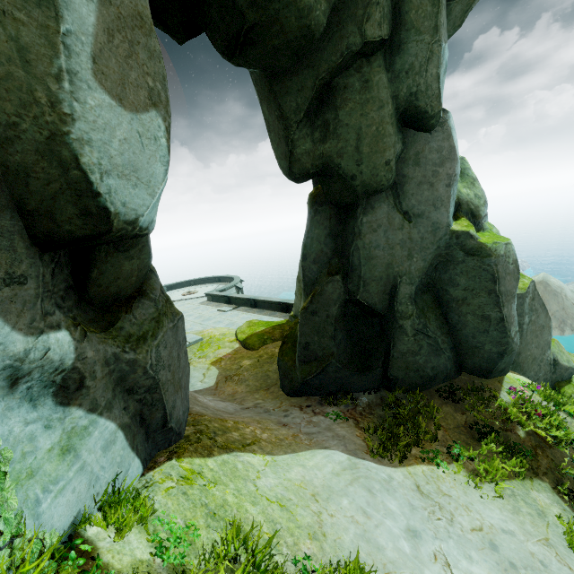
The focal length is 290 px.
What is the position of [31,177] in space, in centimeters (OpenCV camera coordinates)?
(-215, -93, 242)

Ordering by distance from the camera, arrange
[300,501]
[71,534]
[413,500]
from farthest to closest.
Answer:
1. [413,500]
2. [300,501]
3. [71,534]

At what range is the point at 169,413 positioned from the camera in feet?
15.2

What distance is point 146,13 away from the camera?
2852mm

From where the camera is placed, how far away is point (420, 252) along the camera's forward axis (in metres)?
8.10

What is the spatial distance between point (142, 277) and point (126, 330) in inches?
38.7

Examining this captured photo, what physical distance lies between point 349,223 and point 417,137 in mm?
2768

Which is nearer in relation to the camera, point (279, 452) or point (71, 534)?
point (71, 534)

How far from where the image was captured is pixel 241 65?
5.79m

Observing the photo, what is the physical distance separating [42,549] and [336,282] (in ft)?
24.1

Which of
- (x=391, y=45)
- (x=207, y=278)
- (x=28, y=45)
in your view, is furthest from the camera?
(x=207, y=278)

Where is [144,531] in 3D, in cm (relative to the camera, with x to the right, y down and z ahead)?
(-161, 277, 326)

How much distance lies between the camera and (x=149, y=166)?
3102 mm

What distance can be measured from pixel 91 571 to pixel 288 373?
7.71m

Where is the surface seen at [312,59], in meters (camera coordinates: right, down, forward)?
(0.57, -5.10, 6.43)

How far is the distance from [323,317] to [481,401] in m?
4.83

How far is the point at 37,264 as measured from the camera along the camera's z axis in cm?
275

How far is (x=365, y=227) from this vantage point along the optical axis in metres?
7.84

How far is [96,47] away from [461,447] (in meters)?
9.57

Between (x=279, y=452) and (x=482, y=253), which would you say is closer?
(x=279, y=452)

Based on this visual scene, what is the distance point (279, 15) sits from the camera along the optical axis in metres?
4.73

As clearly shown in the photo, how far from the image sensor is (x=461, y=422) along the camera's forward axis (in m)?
7.82

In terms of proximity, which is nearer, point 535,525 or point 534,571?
point 534,571
